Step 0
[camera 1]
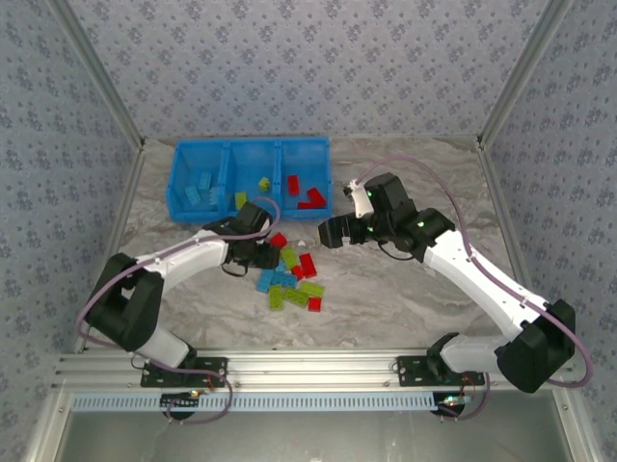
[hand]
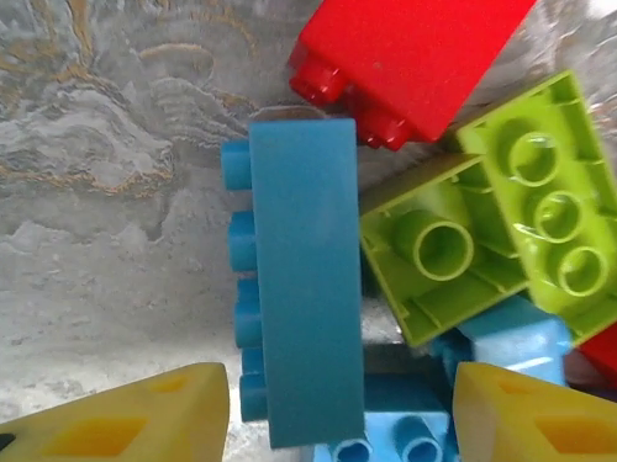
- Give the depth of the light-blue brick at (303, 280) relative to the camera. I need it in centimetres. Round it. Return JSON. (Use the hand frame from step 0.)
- {"value_cm": 9}
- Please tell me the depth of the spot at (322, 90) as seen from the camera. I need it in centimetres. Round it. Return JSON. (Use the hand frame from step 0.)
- {"value_cm": 9}
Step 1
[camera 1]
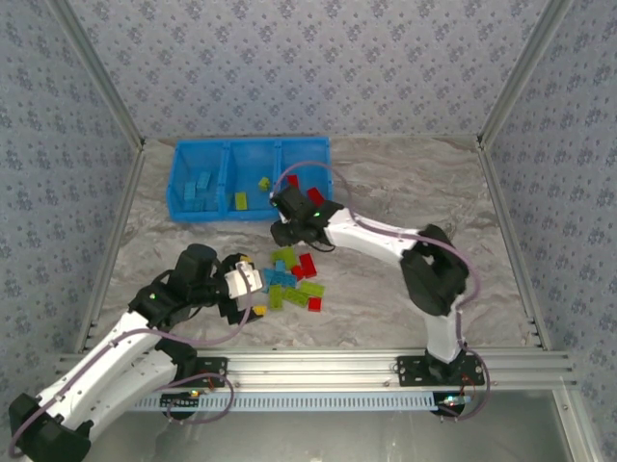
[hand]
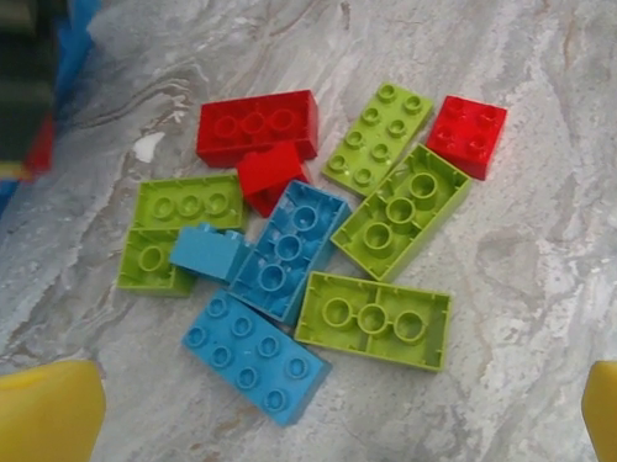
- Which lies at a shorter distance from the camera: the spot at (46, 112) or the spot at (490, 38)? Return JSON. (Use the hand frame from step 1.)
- {"value": "spot at (46, 112)"}
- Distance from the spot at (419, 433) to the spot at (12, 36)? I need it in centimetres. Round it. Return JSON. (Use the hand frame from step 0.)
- {"value_cm": 13}
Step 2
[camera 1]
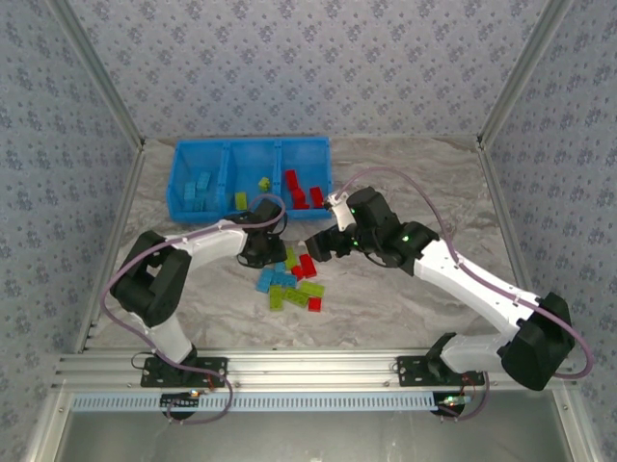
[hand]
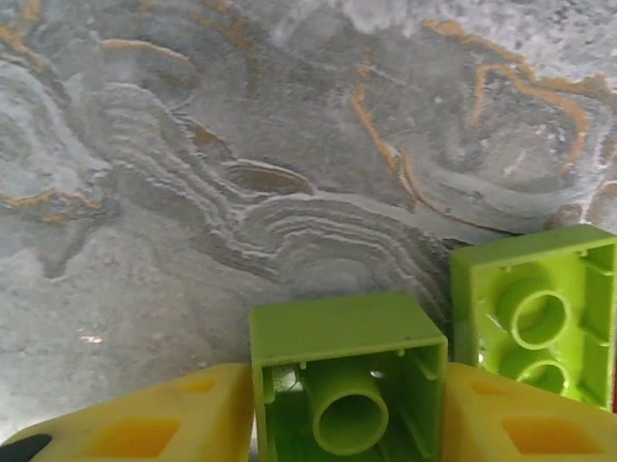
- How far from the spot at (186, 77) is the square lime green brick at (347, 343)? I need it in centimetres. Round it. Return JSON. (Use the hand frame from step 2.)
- {"value_cm": 5}
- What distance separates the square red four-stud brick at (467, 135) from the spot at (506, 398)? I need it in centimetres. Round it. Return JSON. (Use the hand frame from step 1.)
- {"value_cm": 12}
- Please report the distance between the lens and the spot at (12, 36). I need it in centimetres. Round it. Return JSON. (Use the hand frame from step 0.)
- {"value_cm": 11}
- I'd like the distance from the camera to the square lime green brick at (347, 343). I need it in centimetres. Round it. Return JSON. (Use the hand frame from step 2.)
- {"value_cm": 8}
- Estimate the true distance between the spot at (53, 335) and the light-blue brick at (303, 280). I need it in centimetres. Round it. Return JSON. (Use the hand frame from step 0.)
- {"value_cm": 7}
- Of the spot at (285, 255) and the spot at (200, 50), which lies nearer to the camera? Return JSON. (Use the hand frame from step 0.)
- {"value": "spot at (285, 255)"}
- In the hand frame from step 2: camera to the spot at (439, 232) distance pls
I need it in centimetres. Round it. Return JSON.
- {"value_cm": 10}
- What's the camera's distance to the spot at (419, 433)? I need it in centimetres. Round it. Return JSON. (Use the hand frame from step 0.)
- {"value_cm": 11}
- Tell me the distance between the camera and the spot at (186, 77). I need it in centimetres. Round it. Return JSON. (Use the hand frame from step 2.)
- {"value_cm": 8}
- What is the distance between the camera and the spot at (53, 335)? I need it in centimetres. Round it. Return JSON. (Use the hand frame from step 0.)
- {"value_cm": 12}
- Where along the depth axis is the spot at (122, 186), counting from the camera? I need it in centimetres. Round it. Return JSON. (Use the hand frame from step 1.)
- {"value_cm": 30}
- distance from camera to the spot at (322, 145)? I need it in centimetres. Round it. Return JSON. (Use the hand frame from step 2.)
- {"value_cm": 9}
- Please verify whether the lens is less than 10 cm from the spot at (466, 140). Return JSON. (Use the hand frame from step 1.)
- {"value": false}
